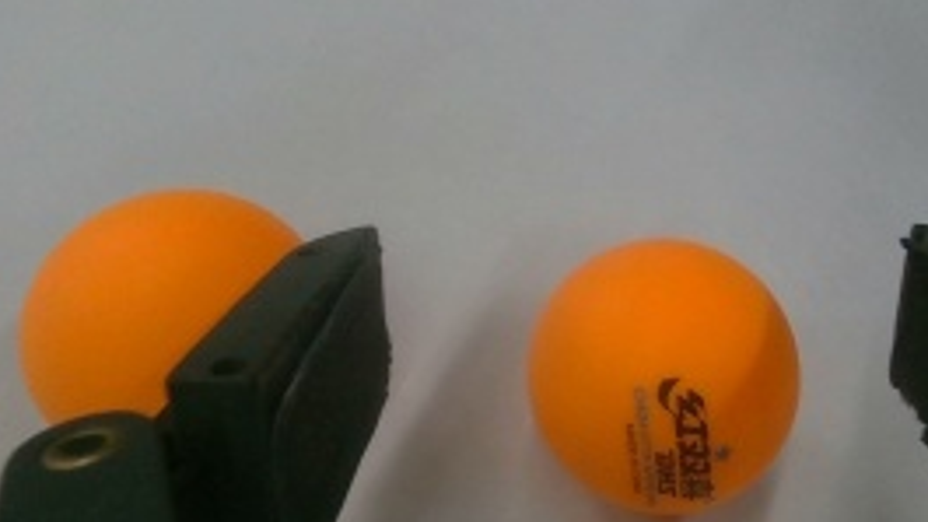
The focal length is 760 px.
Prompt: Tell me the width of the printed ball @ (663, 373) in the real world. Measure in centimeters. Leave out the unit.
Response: 3.7

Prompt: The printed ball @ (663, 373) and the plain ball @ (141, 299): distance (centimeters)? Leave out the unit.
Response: 6.6

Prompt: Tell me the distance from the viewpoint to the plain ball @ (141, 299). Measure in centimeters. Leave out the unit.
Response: 9.4

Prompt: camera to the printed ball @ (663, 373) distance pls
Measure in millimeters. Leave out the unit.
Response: 96

